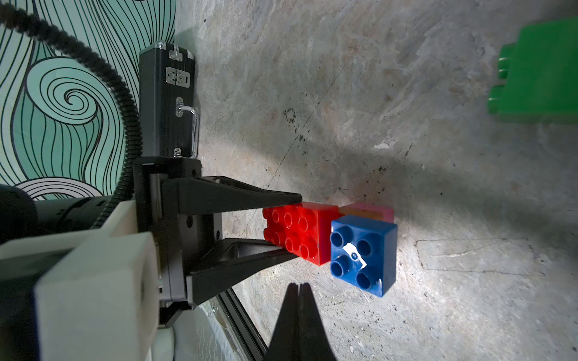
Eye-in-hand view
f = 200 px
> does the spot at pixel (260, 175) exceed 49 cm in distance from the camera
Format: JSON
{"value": false}
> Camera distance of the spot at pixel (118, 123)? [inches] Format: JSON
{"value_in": 21.6}
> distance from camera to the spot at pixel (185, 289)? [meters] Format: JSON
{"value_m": 0.122}
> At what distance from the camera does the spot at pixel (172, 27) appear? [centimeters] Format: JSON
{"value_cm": 54.4}
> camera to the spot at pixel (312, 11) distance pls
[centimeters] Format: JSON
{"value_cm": 19.7}
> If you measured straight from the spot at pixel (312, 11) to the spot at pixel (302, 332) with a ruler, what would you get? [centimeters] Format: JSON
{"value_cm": 23.8}
